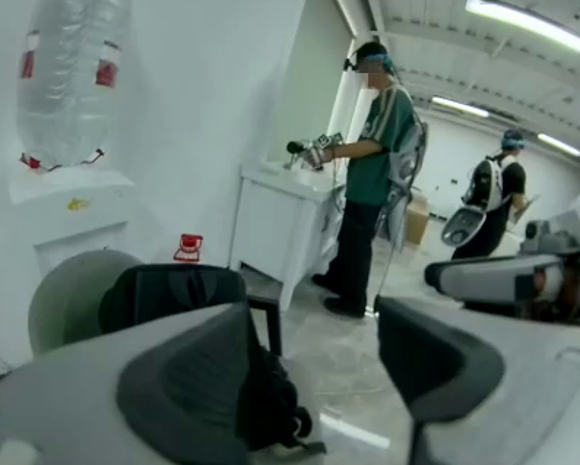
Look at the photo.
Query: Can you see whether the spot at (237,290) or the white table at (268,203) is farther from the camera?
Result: The white table at (268,203).
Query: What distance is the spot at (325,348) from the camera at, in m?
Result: 1.20 meters.
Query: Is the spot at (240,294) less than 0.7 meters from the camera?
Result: Yes.
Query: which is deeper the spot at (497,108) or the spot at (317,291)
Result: The spot at (497,108).
